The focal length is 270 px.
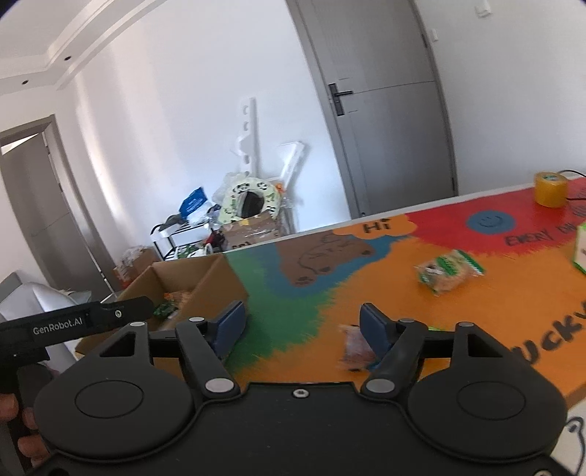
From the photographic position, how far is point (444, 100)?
155.6 centimetres

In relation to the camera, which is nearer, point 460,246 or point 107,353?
point 107,353

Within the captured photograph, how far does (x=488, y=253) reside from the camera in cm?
34.1

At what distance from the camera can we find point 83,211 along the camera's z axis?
210.6 centimetres

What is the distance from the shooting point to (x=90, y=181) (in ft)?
6.977

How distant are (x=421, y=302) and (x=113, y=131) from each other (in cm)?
268.6

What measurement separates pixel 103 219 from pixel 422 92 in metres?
3.084

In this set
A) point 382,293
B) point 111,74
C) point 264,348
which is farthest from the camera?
point 111,74

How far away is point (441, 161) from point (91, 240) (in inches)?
128.40

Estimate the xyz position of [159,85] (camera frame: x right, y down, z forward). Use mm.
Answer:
(-1123, -1246, 1721)

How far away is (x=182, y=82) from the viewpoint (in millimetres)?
1708

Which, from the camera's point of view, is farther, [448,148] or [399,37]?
[448,148]

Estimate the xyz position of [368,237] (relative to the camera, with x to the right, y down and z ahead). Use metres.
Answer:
(0.125, -0.007, 0.496)

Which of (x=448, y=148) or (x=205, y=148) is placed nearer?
(x=448, y=148)

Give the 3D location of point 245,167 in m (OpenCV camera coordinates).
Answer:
(-0.390, -0.532, 1.888)

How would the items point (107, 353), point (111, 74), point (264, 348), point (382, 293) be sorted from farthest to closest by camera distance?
1. point (111, 74)
2. point (382, 293)
3. point (264, 348)
4. point (107, 353)

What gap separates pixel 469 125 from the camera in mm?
1337

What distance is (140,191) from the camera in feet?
7.151

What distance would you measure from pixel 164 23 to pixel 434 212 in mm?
2360

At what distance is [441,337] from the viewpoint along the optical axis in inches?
3.27

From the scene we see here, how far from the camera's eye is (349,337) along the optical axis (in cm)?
27.2

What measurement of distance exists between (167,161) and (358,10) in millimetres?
1881

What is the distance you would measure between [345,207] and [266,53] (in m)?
1.296
